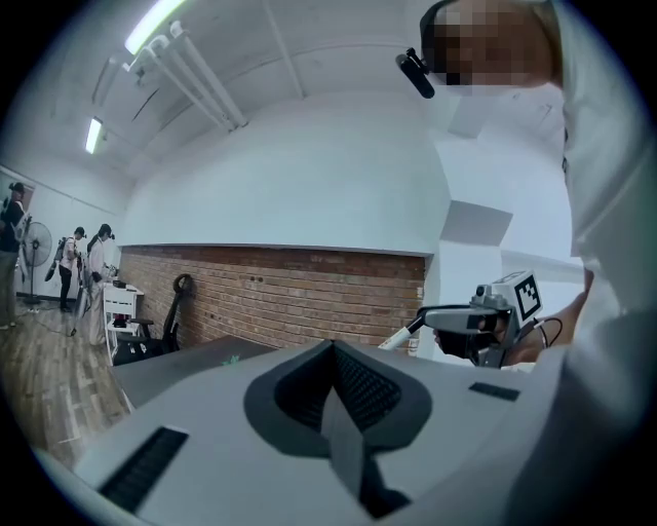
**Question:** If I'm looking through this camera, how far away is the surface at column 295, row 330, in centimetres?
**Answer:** Around 93.1 centimetres.

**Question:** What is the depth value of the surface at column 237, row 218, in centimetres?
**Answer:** Around 98.1 centimetres.

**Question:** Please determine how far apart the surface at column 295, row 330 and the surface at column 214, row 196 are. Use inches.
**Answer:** Around 49.7 inches.

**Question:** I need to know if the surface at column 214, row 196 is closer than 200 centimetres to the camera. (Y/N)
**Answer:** Y.

